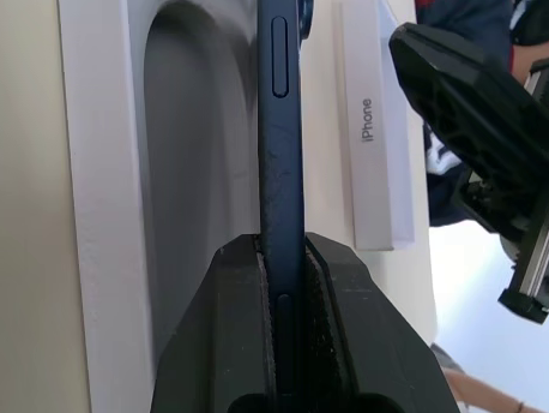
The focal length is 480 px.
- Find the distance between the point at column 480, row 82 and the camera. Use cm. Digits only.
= 15.5
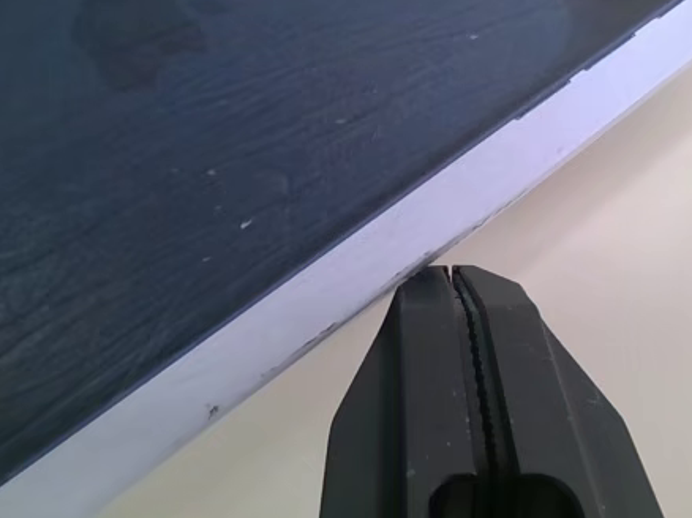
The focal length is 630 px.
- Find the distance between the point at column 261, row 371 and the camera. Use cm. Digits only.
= 8.3
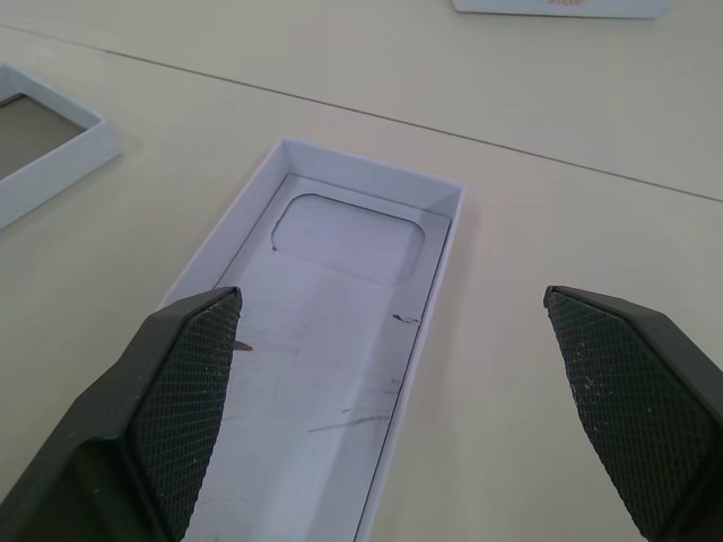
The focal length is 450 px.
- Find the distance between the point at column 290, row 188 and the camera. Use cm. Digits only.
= 23.2
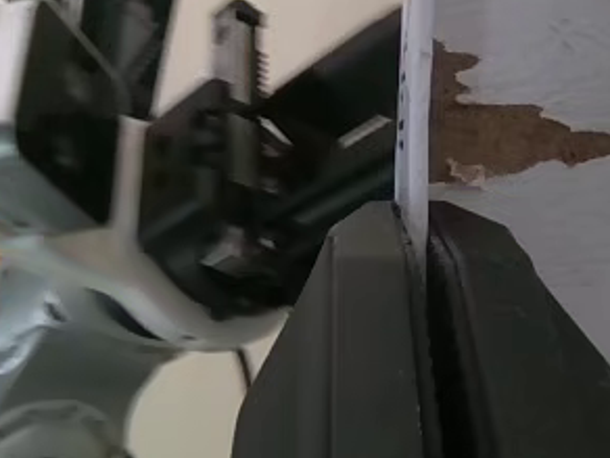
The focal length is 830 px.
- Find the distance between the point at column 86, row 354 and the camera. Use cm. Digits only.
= 25.6
